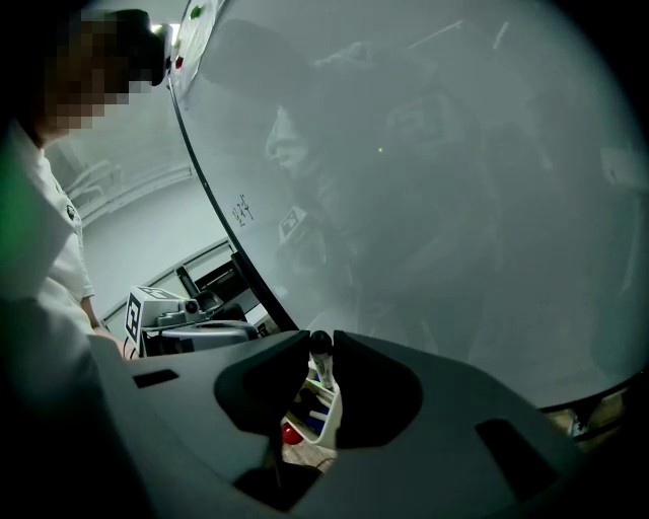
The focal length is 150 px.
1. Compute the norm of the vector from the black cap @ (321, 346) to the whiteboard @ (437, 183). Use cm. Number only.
11.5
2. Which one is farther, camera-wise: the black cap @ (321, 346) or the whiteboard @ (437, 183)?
black cap
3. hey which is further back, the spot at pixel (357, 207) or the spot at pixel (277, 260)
spot at pixel (277, 260)
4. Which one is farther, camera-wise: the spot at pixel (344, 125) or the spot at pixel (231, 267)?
spot at pixel (231, 267)
